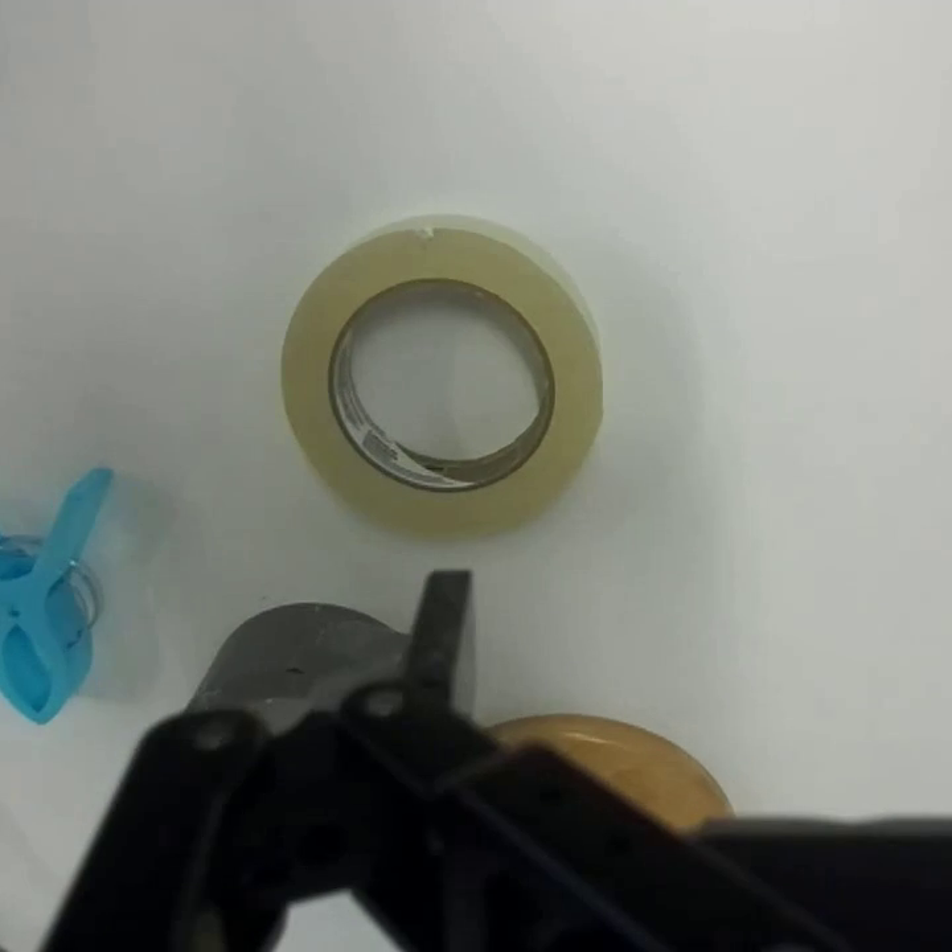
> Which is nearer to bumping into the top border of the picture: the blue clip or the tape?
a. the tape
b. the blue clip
a
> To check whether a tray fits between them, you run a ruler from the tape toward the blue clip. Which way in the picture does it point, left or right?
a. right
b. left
b
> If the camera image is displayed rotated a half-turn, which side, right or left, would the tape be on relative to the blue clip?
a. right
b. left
b
